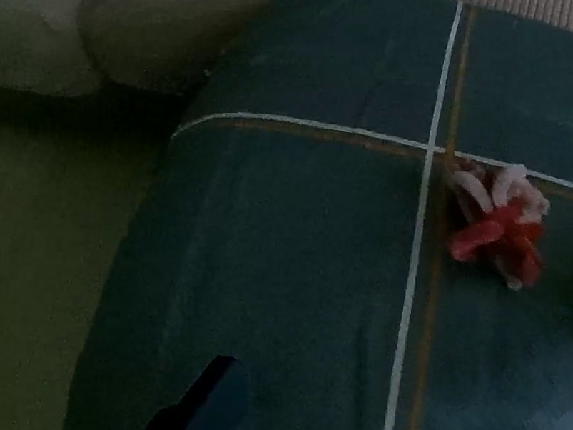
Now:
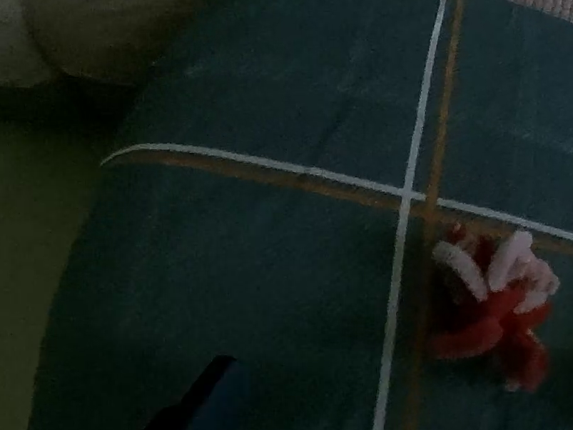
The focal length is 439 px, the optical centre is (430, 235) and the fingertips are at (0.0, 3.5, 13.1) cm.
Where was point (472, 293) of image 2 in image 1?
[480, 206]
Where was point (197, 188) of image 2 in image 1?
[260, 144]
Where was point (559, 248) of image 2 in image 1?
[552, 190]
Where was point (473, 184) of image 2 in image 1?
[483, 143]
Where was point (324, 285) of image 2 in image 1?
[363, 208]
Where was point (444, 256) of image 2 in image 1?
[457, 179]
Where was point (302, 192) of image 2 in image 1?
[347, 145]
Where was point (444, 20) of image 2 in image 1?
[459, 27]
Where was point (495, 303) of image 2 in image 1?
[498, 212]
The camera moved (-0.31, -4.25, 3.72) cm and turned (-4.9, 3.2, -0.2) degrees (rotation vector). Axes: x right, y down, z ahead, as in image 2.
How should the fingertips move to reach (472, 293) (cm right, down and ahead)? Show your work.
Match in image 1: (480, 206)
Lens distortion: small
With the camera's turn undone = (480, 206) rotated by (4.9, -3.2, 0.2) degrees = (456, 168)
Shift in y = 168 - 293 = -125 px
Pixels from centre = 168 - 235 = -67 px
Depth = (focal length * move down - pixels from centre * move ahead) / shift = (439 * (-4.25) - (-67) * 3.72) / (-125) = (-1865.75 - (-249.24)) / (-125) = -1616.51 / (-125) = 12.9 cm
Right of the camera = (x - centre x) * depth / focal length = (472 - 430) * 12.9 / 439 = 1.2 cm
Down from the camera = (y - centre y) * depth / focal length = (293 - 235) * 12.9 / 439 = 1.7 cm
From the fingertips = (right, down, depth) - fingertips = (1.2, 1.7, 12.9) - (0.0, 3.5, 13.1) = (1.2, -1.8, -0.2) cm
Between the fingers? maybe
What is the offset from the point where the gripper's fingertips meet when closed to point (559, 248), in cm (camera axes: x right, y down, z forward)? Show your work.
Match in image 1: (552, 190)
Lens distortion: small
With the camera's turn undone = (552, 190) rotated by (4.9, -3.2, 0.2) degrees = (528, 153)
Shift in y = 153 - 248 = -95 px
Pixels from centre = 153 - 235 = -82 px
Depth = (focal length * move down - pixels from centre * move ahead) / shift = (439 * (-4.25) - (-82) * 3.72) / (-95) = (-1865.75 - (-305.04)) / (-95) = -1560.71 / (-95) = 16.4 cm
Right of the camera ~ 5.0 cm
Down from the camera ~ 0.5 cm
From the fingertips = (right, down, depth) - fingertips = (5.0, 0.5, 16.4) - (0.0, 3.5, 13.1) = (5.0, -3.0, 3.3) cm
Between the fingers? no
